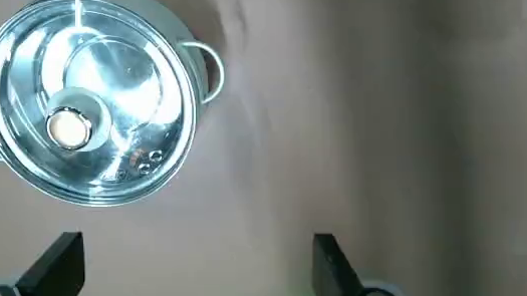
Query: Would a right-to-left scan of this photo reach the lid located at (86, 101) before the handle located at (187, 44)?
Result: no
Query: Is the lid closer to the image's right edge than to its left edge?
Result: no
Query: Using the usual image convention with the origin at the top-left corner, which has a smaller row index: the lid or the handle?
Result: the handle
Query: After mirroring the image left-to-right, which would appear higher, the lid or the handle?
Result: the handle
